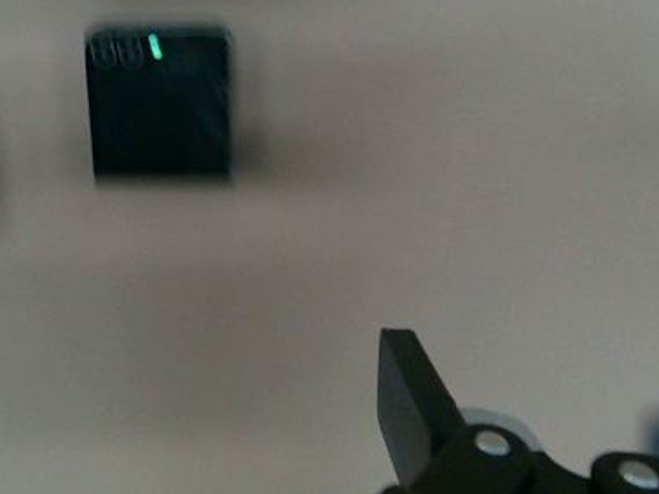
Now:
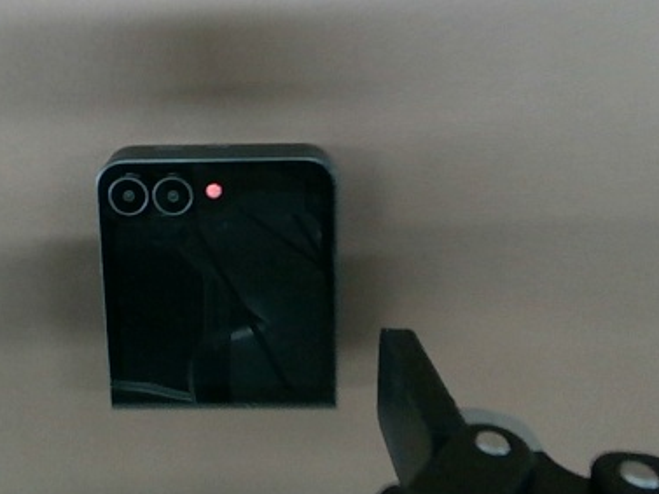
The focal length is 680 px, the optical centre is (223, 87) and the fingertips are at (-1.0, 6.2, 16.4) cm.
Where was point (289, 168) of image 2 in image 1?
[204, 41]
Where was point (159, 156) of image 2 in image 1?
[123, 28]
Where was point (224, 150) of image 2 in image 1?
[163, 25]
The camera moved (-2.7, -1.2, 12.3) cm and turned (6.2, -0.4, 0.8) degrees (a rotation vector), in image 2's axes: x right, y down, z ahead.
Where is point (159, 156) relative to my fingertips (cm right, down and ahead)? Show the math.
Same point in image 1: (123, 28)
Lens distortion: small
With the camera's turn undone = (123, 28) rotated by (-6.2, 0.4, -0.8) degrees = (128, 103)
Parallax in y = 103 - 156 = -53 px
Pixels from centre = 103 - 87 = 16 px
Depth = (focal length * move down - pixels from centre * move ahead) / parallax = (680 * (-1.2) - 16 * 12.3) / (-53) = (-816 - 196.8) / (-53) = -1012.8 / (-53) = 19.1 cm
Right of the camera = (x - centre x) * depth / focal length = (159 - 223) * 19.1 / 680 = -1.8 cm
Down from the camera = (y - centre y) * depth / focal length = (156 - 87) * 19.1 / 680 = 1.9 cm
From the fingertips = (right, down, depth) - fingertips = (-1.8, 1.9, 19.1) - (-1.0, 6.2, 16.4) = (-0.8, -4.3, 2.7) cm
Would closing now pinch that exact spot? no
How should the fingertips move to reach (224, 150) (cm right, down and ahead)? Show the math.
Same point in image 1: (163, 25)
Lens distortion: small
With the camera's turn undone = (163, 25) rotated by (-6.2, 0.4, -0.8) degrees = (168, 100)
Parallax in x = 168 - 224 = -56 px
Pixels from centre = 168 - 223 = -55 px
Depth = (focal length * move right - pixels from centre * move ahead) / parallax = (680 * (-2.7) - (-55) * 12.3) / (-56) = (-1836 - (-676.5)) / (-56) = -1159.5 / (-56) = 20.7 cm
Right of the camera = (x - centre x) * depth / focal length = (224 - 223) * 20.7 / 680 = 0.0 cm
Down from the camera = (y - centre y) * depth / focal length = (150 - 87) * 20.7 / 680 = 1.9 cm
From the fingertips = (right, down, depth) - fingertips = (0.0, 1.9, 20.7) - (-1.0, 6.2, 16.4) = (1.0, -4.3, 4.3) cm
Would closing now pinch that exact spot? no
